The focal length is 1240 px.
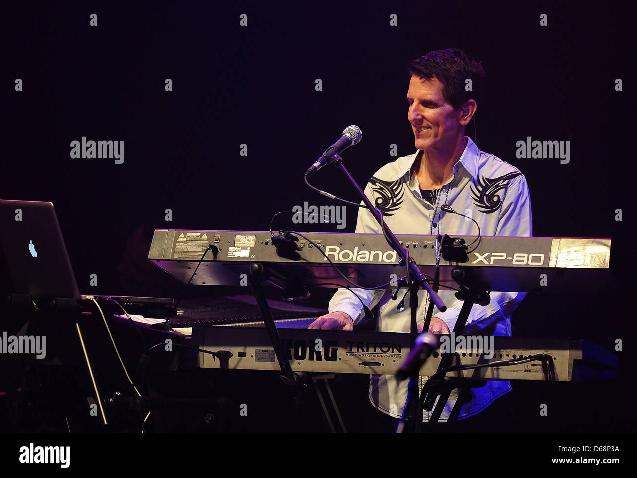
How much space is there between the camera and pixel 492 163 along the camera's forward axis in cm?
557

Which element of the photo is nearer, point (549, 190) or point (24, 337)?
point (24, 337)

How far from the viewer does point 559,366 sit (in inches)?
158

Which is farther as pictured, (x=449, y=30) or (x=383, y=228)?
(x=449, y=30)

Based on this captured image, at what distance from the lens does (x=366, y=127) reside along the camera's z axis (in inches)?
298

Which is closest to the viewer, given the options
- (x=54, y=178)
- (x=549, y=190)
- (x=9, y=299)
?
(x=9, y=299)

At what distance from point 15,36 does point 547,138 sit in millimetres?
3886

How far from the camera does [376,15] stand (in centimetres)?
761

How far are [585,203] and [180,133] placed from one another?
2.98 m

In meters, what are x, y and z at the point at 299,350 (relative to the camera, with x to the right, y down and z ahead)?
(-0.07, 0.39, 4.36)

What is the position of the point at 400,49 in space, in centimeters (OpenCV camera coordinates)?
(49, -114, 748)

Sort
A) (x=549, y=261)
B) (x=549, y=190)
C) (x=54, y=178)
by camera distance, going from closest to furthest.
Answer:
(x=549, y=261) < (x=549, y=190) < (x=54, y=178)

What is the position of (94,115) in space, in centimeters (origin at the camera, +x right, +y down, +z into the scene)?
(-154, -85, 854)

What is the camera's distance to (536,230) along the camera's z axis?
6757 mm

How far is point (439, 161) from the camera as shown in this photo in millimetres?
5711

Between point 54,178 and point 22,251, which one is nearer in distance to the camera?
point 22,251

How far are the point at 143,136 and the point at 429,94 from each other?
3.23 meters

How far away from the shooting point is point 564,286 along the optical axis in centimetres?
399

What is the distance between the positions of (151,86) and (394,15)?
6.09 feet

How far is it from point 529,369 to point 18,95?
5.46 metres

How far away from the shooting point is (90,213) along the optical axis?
8642 millimetres

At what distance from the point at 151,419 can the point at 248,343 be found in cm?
60

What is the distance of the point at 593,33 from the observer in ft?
22.3
